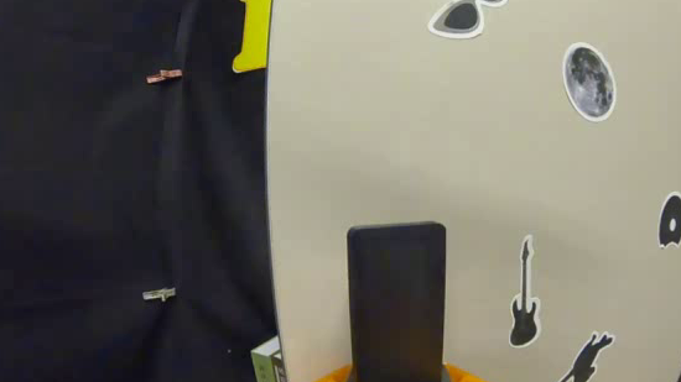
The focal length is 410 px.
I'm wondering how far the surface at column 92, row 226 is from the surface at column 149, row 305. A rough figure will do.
approx. 31 cm

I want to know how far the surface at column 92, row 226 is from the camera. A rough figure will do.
approx. 94 cm

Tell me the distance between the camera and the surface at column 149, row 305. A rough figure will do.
approx. 105 cm

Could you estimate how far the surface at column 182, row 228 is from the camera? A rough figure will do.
approx. 115 cm

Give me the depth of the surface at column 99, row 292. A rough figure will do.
approx. 93 cm

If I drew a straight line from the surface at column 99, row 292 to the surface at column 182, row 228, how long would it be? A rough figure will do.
approx. 34 cm

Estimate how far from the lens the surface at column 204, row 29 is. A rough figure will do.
approx. 112 cm

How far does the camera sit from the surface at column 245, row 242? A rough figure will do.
approx. 108 cm

